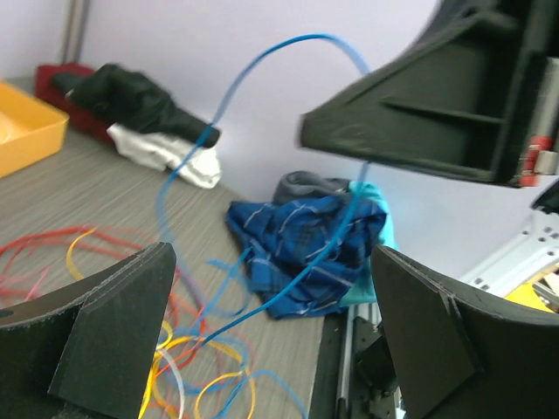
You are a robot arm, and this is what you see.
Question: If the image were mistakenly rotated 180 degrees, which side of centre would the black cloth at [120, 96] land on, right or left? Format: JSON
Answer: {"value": "right"}

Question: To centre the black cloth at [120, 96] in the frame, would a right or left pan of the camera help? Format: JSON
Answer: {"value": "left"}

